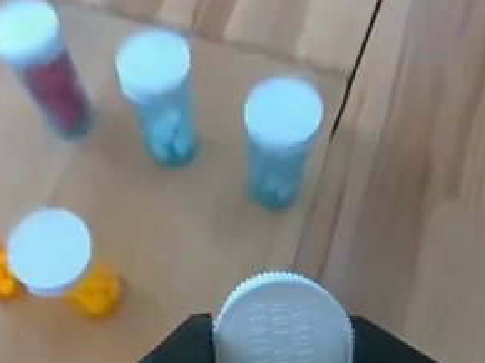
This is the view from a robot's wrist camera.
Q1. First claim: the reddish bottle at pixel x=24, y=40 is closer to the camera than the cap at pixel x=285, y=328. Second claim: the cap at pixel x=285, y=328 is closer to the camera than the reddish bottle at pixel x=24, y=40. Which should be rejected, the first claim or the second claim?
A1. The first claim.

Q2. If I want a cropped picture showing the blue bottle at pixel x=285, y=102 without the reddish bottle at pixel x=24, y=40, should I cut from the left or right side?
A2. Left.

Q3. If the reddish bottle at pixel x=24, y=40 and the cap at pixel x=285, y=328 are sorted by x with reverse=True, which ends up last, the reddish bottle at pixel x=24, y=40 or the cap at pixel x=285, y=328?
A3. The reddish bottle.

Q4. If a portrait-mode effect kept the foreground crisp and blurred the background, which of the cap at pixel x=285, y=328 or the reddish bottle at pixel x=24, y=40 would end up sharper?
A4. The cap.

